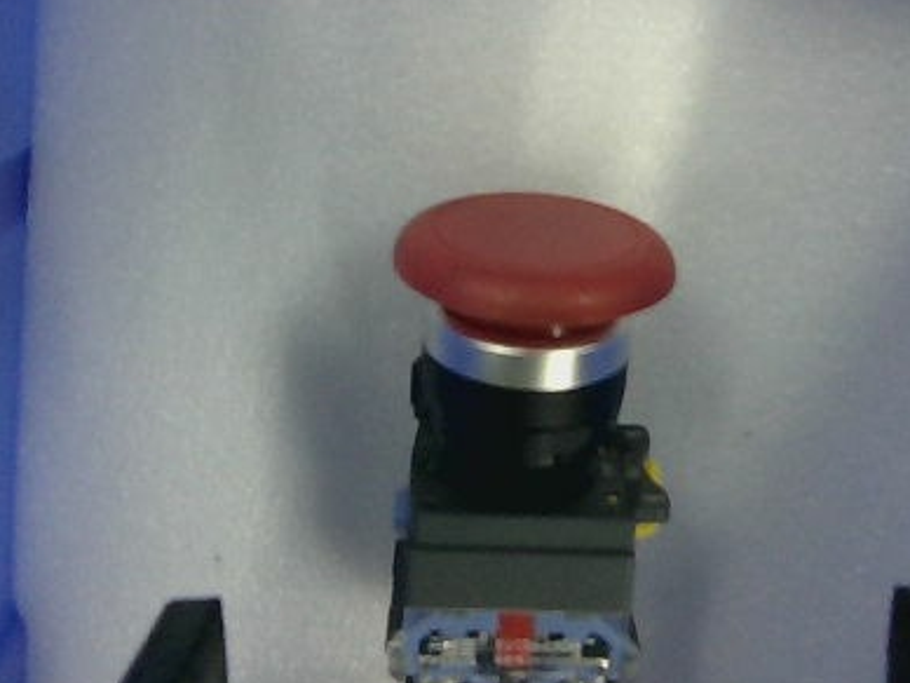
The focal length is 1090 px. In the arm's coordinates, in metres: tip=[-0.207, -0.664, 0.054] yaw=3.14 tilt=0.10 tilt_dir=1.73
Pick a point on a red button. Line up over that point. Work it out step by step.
Red button: at (526, 271)
Spot straight below the gripper: (551, 618)
Offset right in the image ~ -0.003 m
Offset up in the image ~ 0.053 m
Image right, in the arm's axes = (cos(yaw), sin(yaw)) = (cos(3.14), sin(3.14)) = (-1.000, 0.002)
Image up, in the arm's axes = (-sin(yaw), cos(yaw)) = (-0.002, -1.000)
Move = offset right * image right + offset up * image up = -0.003 * (-1.000, 0.002) + 0.053 * (-0.002, -1.000) = (0.003, -0.053) m
Target = tip + move = (-0.207, -0.664) + (0.003, -0.053) = (-0.204, -0.717) m
Distance to move = sqrt(0.003**2 + (-0.053)**2) = 0.053 m
Lined up already (within 0.02 m)? 0.053 >= 0.02, so no
